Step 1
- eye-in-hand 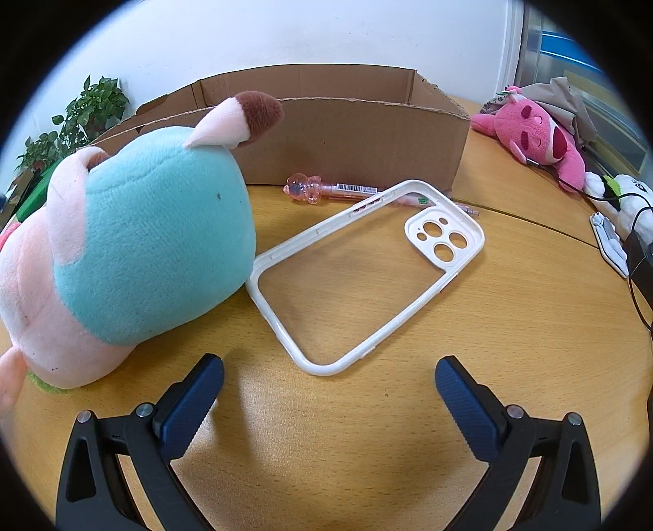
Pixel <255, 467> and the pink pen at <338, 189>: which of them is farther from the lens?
pink pen at <338, 189>
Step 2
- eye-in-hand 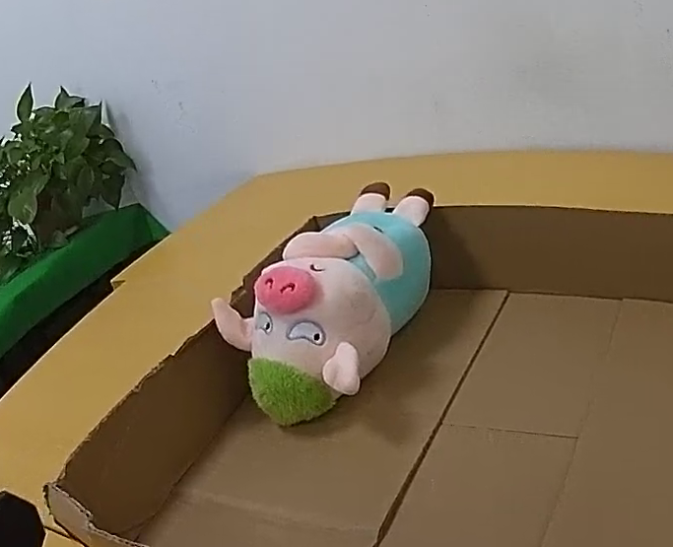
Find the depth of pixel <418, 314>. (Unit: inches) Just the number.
19.9
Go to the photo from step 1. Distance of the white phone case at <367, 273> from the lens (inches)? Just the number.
5.8
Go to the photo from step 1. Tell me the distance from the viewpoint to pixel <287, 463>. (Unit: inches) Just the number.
3.4
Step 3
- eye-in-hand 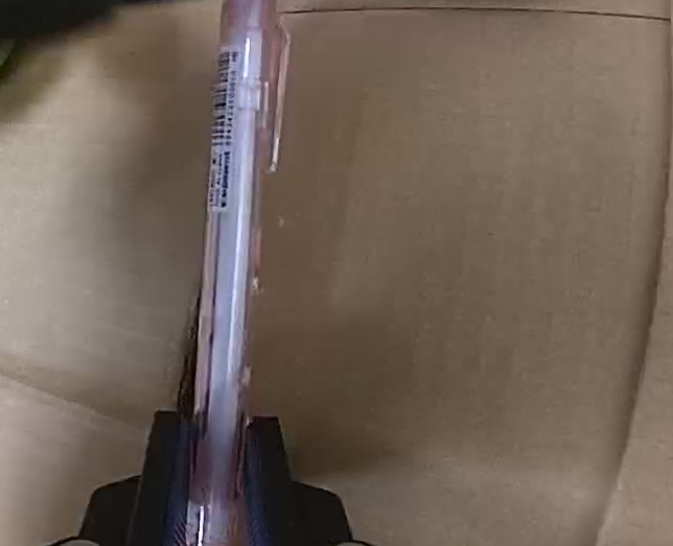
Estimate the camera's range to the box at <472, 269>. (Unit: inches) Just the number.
4.7
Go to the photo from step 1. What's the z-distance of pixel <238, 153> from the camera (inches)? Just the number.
6.9
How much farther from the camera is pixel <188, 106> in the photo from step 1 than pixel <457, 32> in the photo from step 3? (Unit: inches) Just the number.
8.6
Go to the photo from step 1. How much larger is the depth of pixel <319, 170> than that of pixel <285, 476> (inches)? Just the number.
4.1
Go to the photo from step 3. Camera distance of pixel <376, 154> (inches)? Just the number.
5.0
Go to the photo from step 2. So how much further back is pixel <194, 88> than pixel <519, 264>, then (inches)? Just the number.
27.0
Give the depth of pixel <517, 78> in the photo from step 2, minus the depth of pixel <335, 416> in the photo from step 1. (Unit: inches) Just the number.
30.4
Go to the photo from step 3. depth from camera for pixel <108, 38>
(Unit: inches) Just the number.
6.1
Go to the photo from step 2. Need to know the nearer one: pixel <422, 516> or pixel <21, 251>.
pixel <422, 516>
